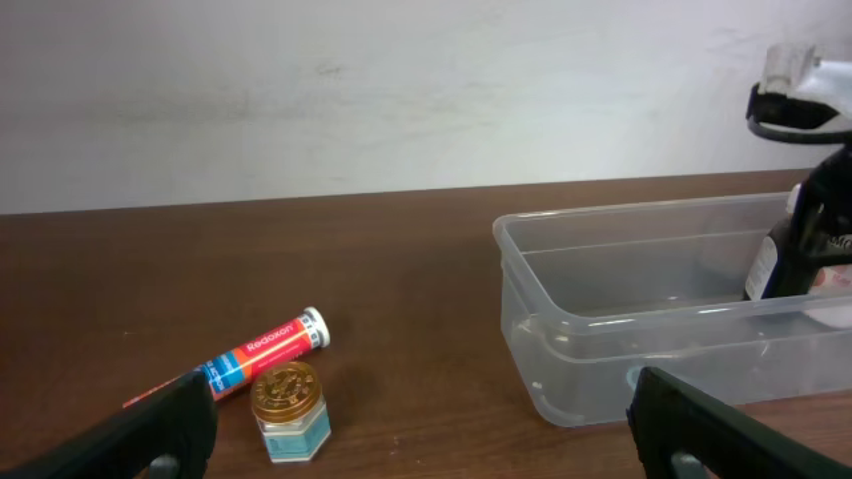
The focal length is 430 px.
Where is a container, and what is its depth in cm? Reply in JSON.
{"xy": [626, 273], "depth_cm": 36.9}
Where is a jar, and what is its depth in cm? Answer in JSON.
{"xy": [288, 403], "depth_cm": 24.3}
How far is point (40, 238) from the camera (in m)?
0.521
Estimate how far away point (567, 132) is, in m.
0.612
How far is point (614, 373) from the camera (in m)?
0.247
